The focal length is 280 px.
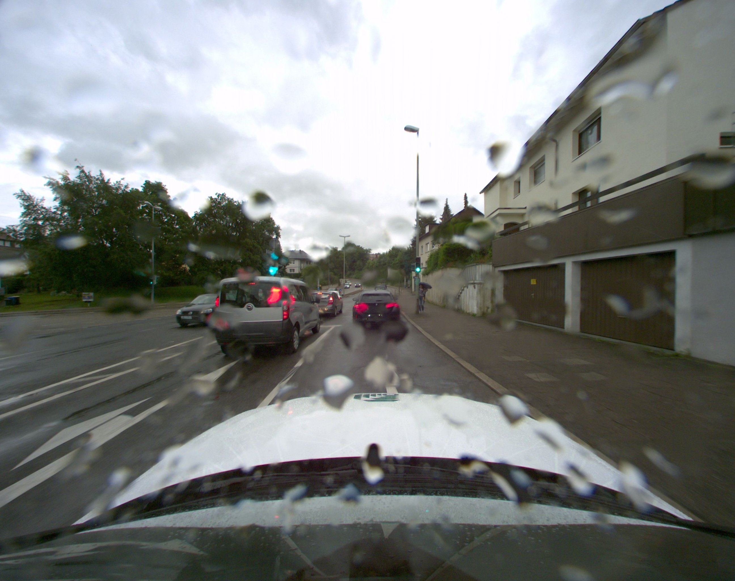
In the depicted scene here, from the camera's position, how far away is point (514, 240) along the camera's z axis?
37.3ft

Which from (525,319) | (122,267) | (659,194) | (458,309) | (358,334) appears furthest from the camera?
(122,267)

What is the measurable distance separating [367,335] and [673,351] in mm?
7297

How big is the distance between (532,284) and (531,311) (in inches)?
42.1

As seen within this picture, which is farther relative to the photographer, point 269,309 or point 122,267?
point 122,267

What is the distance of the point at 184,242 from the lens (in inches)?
1897

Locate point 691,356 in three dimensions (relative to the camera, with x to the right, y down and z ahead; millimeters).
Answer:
(6250, 1306, 5392)

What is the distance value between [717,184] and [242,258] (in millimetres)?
47434

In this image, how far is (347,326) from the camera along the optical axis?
9784 millimetres

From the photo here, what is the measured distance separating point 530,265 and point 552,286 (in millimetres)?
1183

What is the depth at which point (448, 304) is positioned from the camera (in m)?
18.3

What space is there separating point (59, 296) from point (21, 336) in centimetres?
4579

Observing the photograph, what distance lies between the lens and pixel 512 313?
1213 cm

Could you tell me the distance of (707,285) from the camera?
5.17 meters

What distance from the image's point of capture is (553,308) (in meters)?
9.53

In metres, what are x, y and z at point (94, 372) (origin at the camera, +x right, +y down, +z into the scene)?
(-5.35, 1.58, 5.29)

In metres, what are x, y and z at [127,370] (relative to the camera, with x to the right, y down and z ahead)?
(-4.73, 1.56, 5.30)

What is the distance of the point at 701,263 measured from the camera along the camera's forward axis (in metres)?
5.27

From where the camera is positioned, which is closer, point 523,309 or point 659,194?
point 659,194

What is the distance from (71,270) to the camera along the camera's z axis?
31.2 m

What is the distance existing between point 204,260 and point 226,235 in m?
4.93

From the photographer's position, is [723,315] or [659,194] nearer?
[723,315]

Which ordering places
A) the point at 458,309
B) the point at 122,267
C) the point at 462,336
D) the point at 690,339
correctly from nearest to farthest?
the point at 690,339 < the point at 462,336 < the point at 458,309 < the point at 122,267
